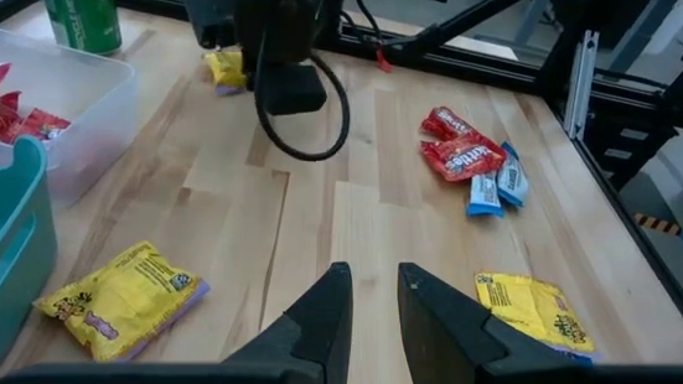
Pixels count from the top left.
Suppose a leash fixed at the camera lets a toy go as far as the yellow candy packet at (117, 306) at most. Could the toy get to the blue-white candy packet at (513, 182)?
No
Scanning this photo from bottom to top, which of the yellow candy packet at (117, 306) or the red packet at (466, 156) do you reach last?
The red packet
Were the yellow candy packet at (117, 306) and the red packet at (466, 156) swapped, would the camera then see the yellow candy packet at (117, 306) to the left or right of the red packet at (466, 156)?
Right
If a sideways scanning beam hits the red packet at (466, 156) after the yellow candy packet at (117, 306), is it travelling toward the right or left?
Right
